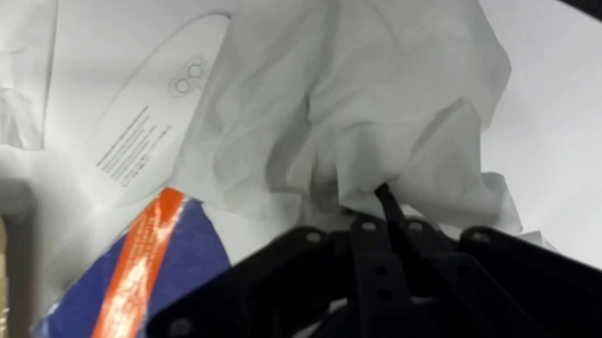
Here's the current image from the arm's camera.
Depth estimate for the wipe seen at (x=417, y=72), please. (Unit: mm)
150 millimetres
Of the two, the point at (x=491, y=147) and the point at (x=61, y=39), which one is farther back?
the point at (x=491, y=147)
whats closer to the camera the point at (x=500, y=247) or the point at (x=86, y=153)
the point at (x=500, y=247)
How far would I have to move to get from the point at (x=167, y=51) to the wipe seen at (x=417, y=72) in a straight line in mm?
177 millimetres
